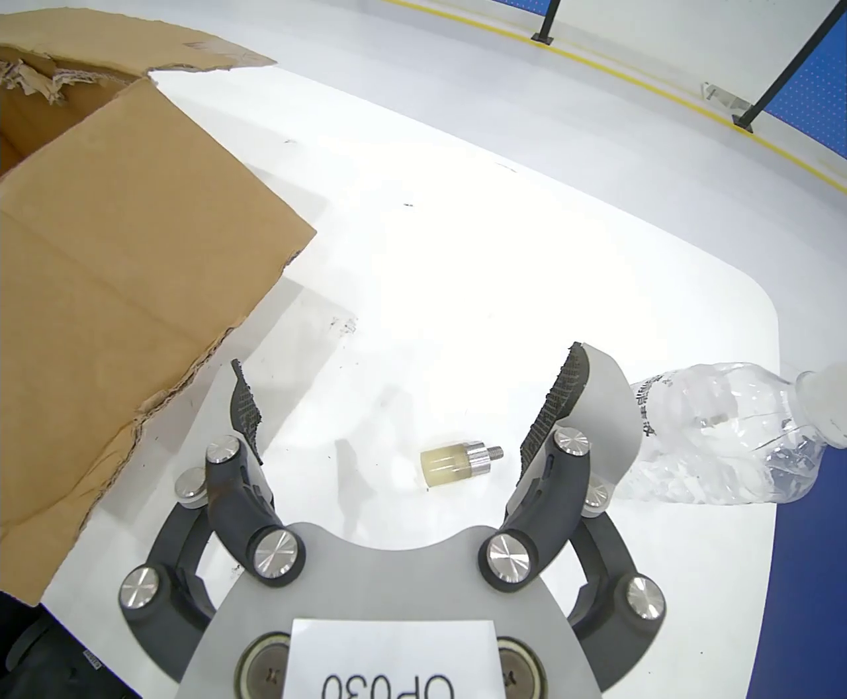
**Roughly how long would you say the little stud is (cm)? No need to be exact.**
About 7 centimetres.

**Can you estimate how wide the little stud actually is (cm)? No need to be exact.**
About 3 centimetres.

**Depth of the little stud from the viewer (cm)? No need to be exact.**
About 25 centimetres.

